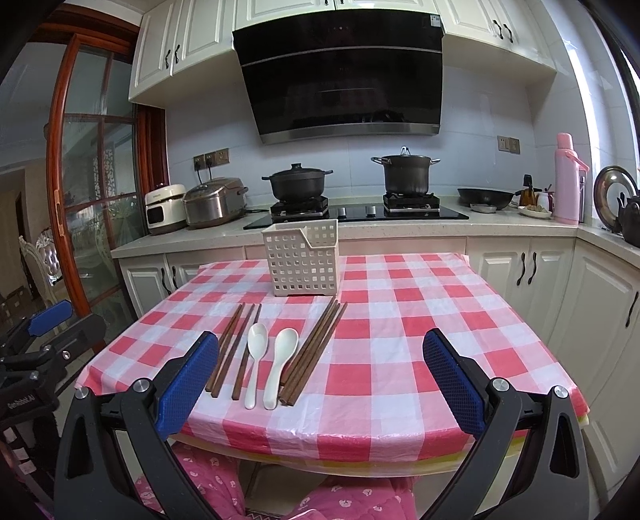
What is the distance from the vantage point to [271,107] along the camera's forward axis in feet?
3.217

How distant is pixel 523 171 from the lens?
104.4 cm

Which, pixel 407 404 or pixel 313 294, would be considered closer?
pixel 407 404

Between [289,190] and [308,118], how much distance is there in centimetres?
41.5

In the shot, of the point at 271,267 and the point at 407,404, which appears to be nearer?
the point at 407,404

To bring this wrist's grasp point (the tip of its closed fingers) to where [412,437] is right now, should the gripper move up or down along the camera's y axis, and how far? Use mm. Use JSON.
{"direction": "down", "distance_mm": 142}

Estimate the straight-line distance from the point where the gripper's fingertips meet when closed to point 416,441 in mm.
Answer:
187

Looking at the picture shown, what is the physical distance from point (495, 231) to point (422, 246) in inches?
10.51

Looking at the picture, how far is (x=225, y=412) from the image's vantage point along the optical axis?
243 millimetres

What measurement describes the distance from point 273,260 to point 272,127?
88.1cm

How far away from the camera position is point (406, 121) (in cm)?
99.0

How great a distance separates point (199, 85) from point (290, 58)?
2.001ft

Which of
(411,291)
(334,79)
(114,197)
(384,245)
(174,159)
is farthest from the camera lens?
(174,159)

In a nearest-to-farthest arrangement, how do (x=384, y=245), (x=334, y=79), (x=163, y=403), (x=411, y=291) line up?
(x=163, y=403), (x=411, y=291), (x=384, y=245), (x=334, y=79)

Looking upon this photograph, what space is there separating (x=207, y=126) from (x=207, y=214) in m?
0.672

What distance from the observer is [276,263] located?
1.661 ft

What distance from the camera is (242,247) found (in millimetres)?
803

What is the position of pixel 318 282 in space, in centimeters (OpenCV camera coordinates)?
(-0.7, 3.7, 50.8)

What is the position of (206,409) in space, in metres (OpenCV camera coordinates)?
(-0.143, 0.180, 0.244)

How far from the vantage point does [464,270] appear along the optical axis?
0.565 metres

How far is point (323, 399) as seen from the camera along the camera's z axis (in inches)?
10.28

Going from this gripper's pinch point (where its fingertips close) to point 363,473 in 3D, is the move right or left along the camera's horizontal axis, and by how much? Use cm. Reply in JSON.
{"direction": "right", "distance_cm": 5.2}

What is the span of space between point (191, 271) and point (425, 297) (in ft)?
2.722

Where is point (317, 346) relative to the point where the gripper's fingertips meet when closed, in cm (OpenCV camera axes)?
(-0.7, 8.6, 22.8)

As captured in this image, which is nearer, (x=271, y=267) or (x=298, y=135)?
(x=271, y=267)

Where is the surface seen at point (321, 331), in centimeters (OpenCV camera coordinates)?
(0.0, 10.9, 39.2)

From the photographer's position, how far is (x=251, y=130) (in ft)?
3.938
